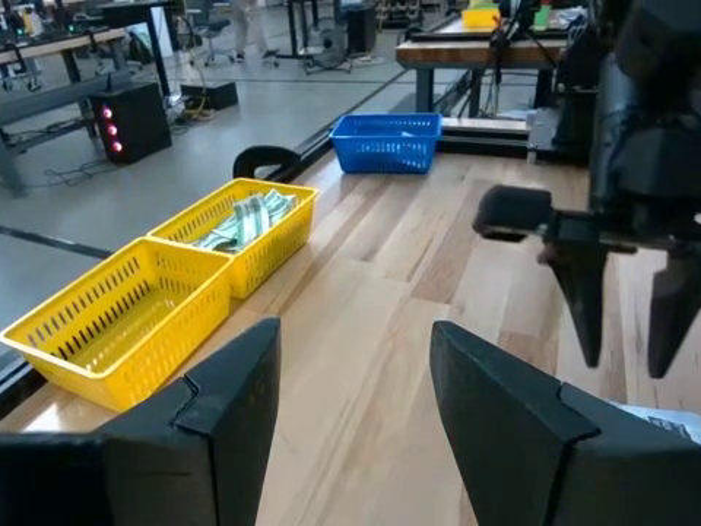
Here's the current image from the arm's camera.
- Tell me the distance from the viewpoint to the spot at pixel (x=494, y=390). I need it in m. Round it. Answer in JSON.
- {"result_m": 0.08}
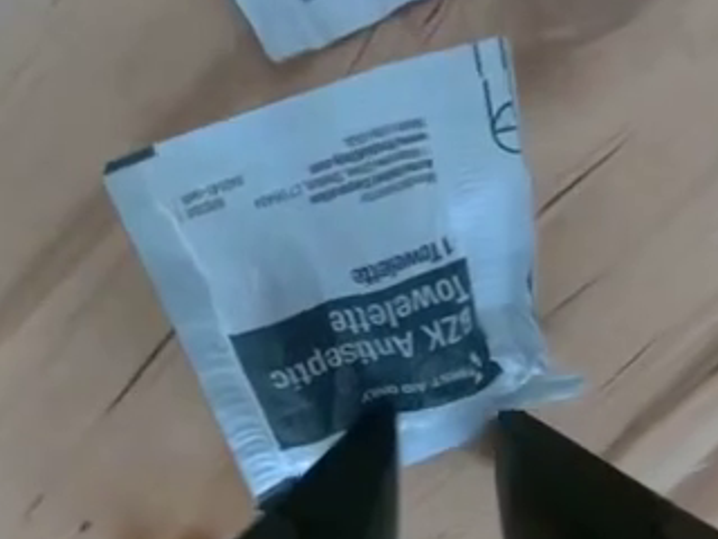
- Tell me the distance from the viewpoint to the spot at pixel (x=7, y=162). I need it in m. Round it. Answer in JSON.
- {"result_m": 0.11}
